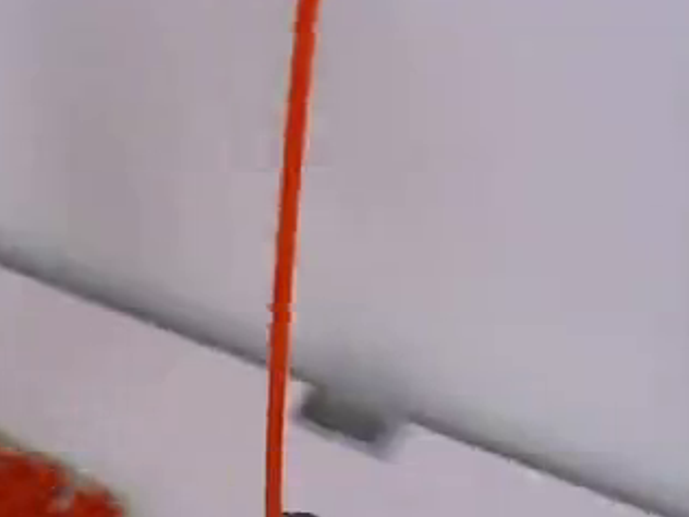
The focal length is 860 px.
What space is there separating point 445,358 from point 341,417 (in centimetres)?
7.7

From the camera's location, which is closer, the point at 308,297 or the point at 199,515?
the point at 199,515

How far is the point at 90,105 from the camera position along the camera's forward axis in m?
0.506

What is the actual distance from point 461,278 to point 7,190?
337mm

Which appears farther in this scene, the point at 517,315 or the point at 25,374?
the point at 25,374

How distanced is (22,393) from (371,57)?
1.035 feet

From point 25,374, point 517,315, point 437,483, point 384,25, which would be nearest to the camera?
point 384,25

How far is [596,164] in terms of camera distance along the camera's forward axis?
1.276 feet

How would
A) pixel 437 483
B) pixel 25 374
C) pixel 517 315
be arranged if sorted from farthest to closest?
pixel 25 374 → pixel 437 483 → pixel 517 315

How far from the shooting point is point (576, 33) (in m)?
0.355

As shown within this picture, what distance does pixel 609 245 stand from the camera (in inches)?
16.23

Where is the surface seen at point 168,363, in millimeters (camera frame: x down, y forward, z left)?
(69, 560, 117)

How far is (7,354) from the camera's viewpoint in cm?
56.1

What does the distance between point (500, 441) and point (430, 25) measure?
0.887ft

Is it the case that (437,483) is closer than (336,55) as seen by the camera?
No

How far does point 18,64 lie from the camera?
1.675 feet

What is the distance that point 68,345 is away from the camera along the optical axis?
569 mm

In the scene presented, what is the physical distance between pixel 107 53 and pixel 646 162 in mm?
289

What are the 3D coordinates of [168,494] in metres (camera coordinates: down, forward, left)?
(0.136, 0.488, 0.102)

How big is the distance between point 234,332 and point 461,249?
195 millimetres

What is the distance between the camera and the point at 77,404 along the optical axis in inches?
20.96

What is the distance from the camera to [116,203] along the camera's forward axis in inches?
21.75

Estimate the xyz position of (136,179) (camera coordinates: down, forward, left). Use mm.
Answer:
(-49, 530, 131)
